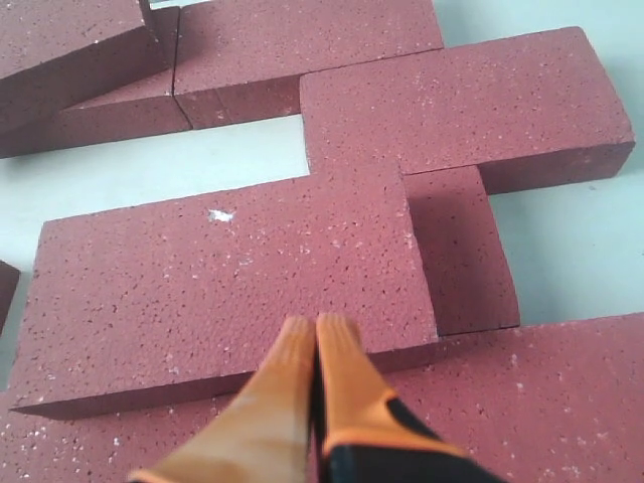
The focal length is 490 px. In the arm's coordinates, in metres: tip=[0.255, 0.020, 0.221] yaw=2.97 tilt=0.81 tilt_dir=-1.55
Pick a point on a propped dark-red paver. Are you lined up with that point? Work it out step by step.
Propped dark-red paver: pixel (468, 277)
Going straight down, the gripper lands at: (377, 410)
Gap right in the picture ≈ 0.061 m
Gap up in the picture ≈ 0.081 m
Picture right, in the arm's axes = (cos(yaw), sin(yaw)) = (cos(2.97), sin(2.97)) = (-0.985, 0.171)
Picture up, in the arm's axes = (-sin(yaw), cos(yaw)) = (-0.171, -0.985)
Move = gap right × picture right + gap up × picture up = 0.061 × (-0.985, 0.171) + 0.081 × (-0.171, -0.985) = (-0.074, -0.069) m
Target = tip + move = (0.255, 0.020) + (-0.074, -0.069) = (0.181, -0.049) m
Distance to move = √((-0.074)² + (-0.069)²) = 0.101 m
Lined up (within 0.02 m)? 0.101 ≥ 0.02, so no
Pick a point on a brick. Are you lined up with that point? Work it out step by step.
Brick: pixel (526, 108)
Going straight down, the gripper lands at: (377, 410)
Gap right in the picture ≈ 0.119 m
Gap up in the picture ≈ 0.214 m
Picture right, in the arm's axes = (cos(yaw), sin(yaw)) = (cos(2.97), sin(2.97)) = (-0.985, 0.171)
Picture up, in the arm's axes = (-sin(yaw), cos(yaw)) = (-0.171, -0.985)
Move = gap right × picture right + gap up × picture up = 0.119 × (-0.985, 0.171) + 0.214 × (-0.171, -0.985) = (-0.154, -0.190) m
Target = tip + move = (0.255, 0.020) + (-0.154, -0.190) = (0.101, -0.170) m
Distance to move = √((-0.154)² + (-0.190)²) = 0.245 m
Lined up (within 0.02 m)? 0.245 ≥ 0.02, so no
